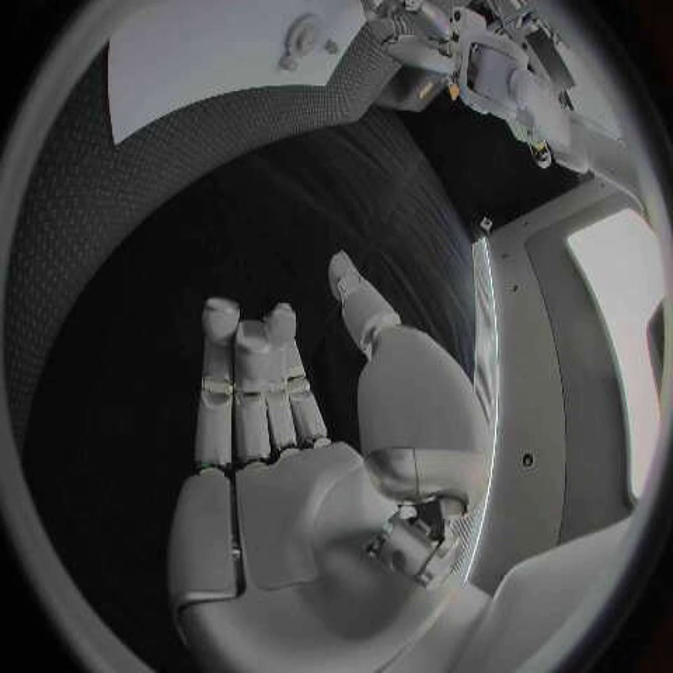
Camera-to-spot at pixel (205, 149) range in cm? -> About 19 centimeters.
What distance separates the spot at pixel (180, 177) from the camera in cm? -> Depth: 18 centimeters.
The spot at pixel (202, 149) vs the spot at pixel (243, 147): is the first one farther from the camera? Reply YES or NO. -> NO
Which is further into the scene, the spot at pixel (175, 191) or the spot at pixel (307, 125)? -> Farther: the spot at pixel (307, 125)
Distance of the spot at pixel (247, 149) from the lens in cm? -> It's about 27 centimeters away.
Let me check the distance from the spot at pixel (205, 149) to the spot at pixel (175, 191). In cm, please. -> I get 7 centimeters.
